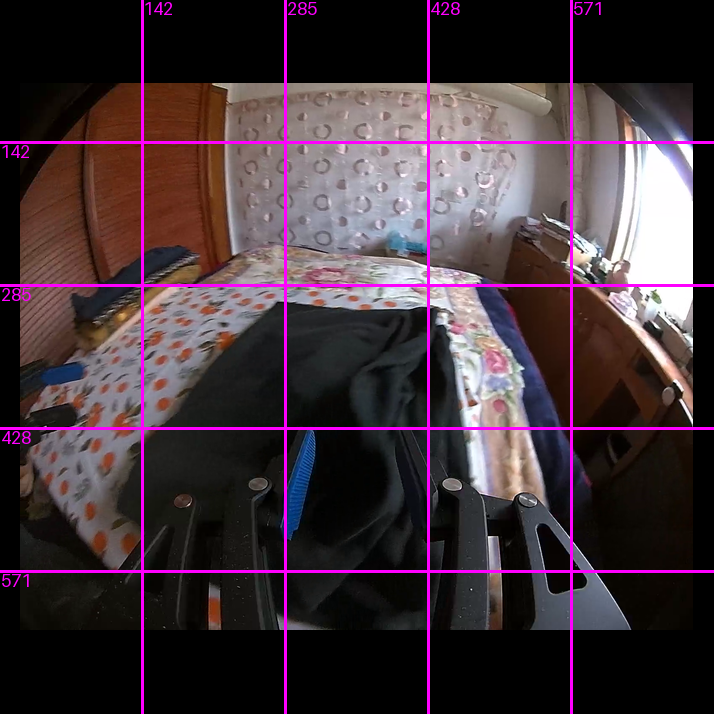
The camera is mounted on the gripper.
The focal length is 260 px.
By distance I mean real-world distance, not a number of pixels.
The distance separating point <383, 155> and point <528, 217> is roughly 1.25 metres.
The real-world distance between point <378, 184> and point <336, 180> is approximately 0.33 metres.
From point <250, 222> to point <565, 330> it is 2.52 metres.
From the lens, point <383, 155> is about 1.50 metres away.
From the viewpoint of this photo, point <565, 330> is 1.08 metres away.
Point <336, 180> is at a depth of 1.69 metres.
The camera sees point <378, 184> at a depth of 1.67 metres.
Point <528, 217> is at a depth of 1.50 metres.
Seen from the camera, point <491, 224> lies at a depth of 1.65 metres.
